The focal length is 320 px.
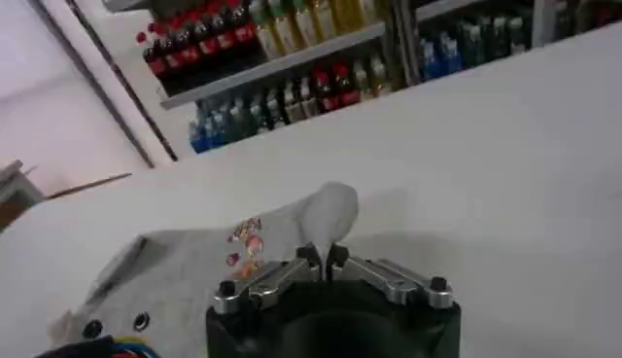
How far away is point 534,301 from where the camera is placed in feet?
0.64

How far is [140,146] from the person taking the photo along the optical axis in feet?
6.76

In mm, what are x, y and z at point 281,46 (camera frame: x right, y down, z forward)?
(-121, -498, 1153)

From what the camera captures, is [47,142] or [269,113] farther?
[47,142]

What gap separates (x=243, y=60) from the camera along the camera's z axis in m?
1.19

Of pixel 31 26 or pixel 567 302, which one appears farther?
pixel 31 26

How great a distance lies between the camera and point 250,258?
0.992 ft

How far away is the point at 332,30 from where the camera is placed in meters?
1.12

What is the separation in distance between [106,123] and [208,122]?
1090 mm

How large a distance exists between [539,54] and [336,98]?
0.86 meters

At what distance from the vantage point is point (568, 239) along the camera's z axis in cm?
21.8

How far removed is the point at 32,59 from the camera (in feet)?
5.82

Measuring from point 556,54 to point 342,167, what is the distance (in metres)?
0.32

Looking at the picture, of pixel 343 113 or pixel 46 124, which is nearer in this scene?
pixel 343 113

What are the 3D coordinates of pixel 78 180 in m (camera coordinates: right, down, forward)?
(-1.689, -0.032, 2.271)

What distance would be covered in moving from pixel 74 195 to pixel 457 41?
4.068ft

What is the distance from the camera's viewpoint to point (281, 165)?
0.42 metres
